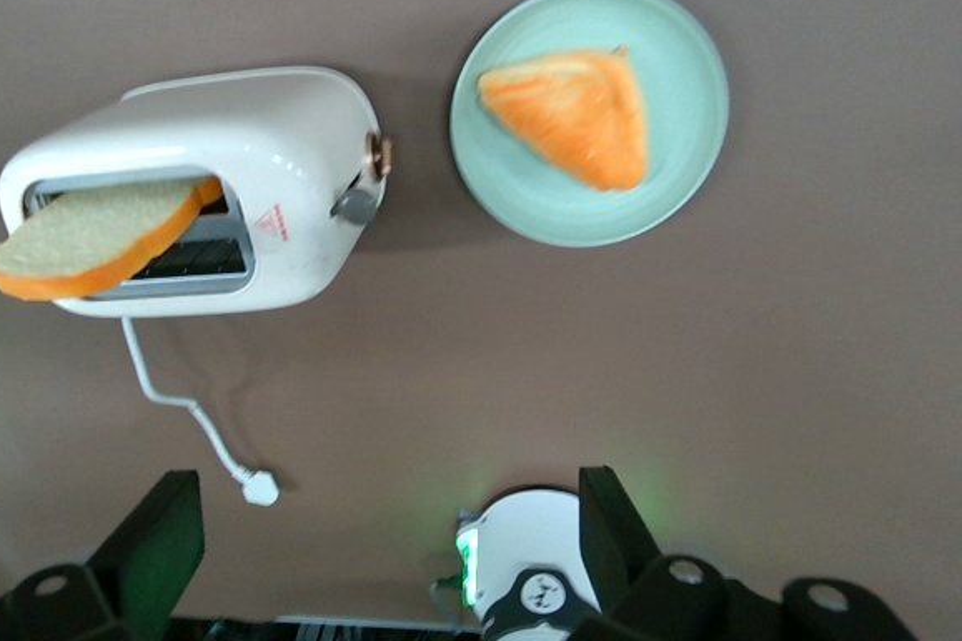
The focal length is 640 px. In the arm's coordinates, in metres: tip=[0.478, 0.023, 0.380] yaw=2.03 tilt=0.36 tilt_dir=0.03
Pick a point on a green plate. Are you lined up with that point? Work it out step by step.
Green plate: at (601, 15)
Spot straight below the gripper: (496, 105)
Offset right in the picture ≈ 0.071 m
Offset up in the picture ≈ 0.058 m
Picture right, in the arm's axes = (cos(yaw), sin(yaw)) = (cos(2.03), sin(2.03)) = (-0.443, 0.896)
Picture up, in the arm's axes = (-sin(yaw), cos(yaw)) = (-0.896, -0.443)
Move = offset right × picture right + offset up × picture up = 0.071 × (-0.443, 0.896) + 0.058 × (-0.896, -0.443) = (-0.083, 0.038) m
Target = tip + move = (0.478, 0.023) + (-0.083, 0.038) = (0.395, 0.061) m
Length of the move = √((-0.083)² + 0.038²) = 0.091 m
Lined up (within 0.02 m)? 0.091 ≥ 0.02, so no
